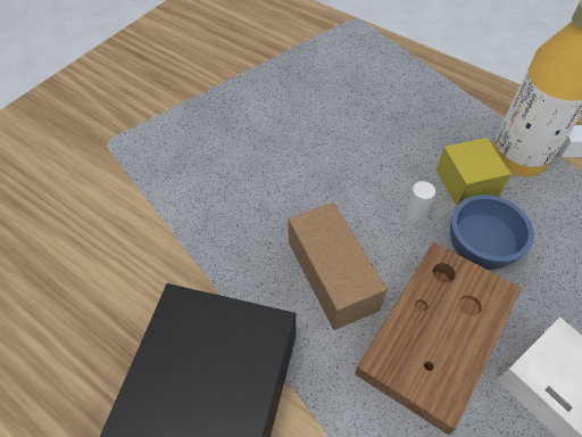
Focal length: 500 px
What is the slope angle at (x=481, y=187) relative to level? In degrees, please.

89

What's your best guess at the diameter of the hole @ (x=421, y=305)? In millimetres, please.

10

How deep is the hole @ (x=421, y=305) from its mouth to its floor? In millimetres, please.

4

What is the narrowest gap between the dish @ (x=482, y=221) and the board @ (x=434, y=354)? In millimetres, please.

5

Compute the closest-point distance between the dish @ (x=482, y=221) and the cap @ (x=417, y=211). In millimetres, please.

19

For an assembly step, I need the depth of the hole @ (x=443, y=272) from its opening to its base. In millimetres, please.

15

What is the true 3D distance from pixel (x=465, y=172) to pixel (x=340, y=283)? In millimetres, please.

160

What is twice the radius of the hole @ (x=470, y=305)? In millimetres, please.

17

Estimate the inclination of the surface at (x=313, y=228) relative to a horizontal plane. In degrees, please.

0

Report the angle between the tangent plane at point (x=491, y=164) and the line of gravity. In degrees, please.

90

